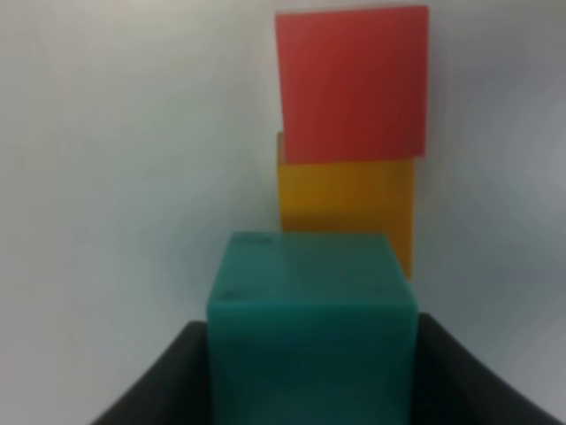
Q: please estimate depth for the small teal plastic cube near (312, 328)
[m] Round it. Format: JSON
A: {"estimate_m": 0.12}
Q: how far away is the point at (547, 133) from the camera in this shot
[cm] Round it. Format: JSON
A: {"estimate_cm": 19}
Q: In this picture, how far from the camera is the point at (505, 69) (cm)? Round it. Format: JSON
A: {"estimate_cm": 18}
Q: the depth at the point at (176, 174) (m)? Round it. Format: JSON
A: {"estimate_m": 0.19}
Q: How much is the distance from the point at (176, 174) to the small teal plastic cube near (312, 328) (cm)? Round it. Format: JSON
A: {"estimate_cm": 9}
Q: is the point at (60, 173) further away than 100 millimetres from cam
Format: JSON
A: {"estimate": true}
